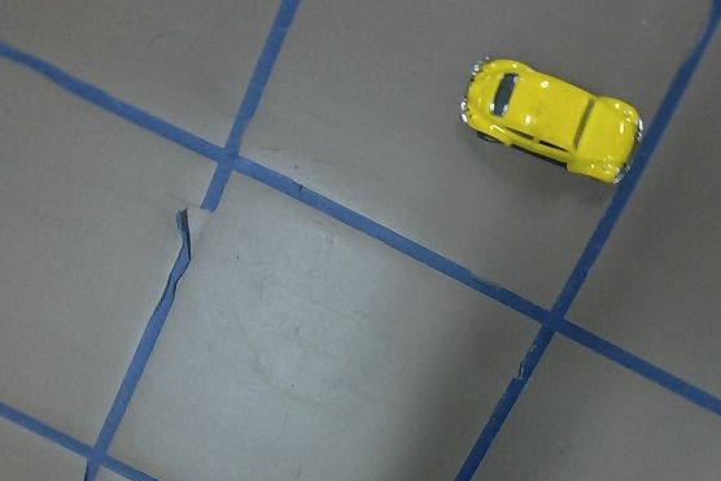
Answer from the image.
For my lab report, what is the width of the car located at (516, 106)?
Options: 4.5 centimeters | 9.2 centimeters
4.5 centimeters
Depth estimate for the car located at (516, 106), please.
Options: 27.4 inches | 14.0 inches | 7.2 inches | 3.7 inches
14.0 inches
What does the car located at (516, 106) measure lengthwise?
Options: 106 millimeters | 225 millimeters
106 millimeters
